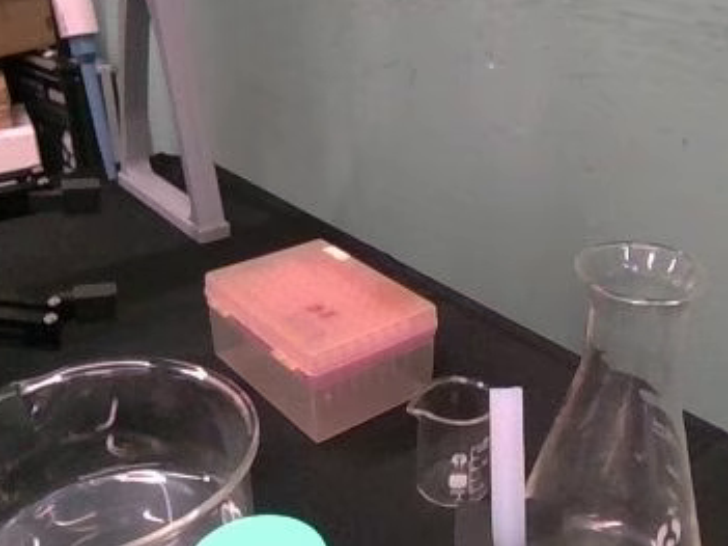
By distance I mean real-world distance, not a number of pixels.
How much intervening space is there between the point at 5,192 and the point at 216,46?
3.212 feet

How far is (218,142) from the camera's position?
56.49 inches

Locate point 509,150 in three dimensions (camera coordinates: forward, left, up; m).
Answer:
(0.868, -0.157, 0.133)

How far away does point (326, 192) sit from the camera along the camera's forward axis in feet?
3.918

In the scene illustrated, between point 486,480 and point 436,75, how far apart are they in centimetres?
62.9

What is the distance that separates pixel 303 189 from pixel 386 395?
2.692 ft

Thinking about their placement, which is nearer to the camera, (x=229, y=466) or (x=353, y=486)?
(x=229, y=466)

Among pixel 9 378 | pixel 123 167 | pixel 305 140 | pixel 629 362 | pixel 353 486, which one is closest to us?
pixel 629 362

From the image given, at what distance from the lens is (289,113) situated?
3.980ft

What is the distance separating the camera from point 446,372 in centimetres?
49.8

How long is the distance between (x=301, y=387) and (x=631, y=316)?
0.661 feet

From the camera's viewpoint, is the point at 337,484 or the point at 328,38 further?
the point at 328,38

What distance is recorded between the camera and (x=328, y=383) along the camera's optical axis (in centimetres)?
41.7

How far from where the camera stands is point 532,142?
0.836 m

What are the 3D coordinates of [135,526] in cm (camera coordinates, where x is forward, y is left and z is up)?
(27.4, 7.2, -8.0)

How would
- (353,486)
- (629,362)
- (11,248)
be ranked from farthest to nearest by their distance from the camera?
(11,248)
(353,486)
(629,362)

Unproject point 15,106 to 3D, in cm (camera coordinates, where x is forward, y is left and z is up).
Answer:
(178.3, 72.5, 35.1)

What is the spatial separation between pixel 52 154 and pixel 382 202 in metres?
0.982

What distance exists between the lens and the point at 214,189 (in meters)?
0.664

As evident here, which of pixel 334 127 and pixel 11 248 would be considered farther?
pixel 334 127

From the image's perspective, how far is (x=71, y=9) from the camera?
55.8 cm

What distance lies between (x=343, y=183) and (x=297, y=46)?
202 mm

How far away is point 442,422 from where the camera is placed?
0.369 m
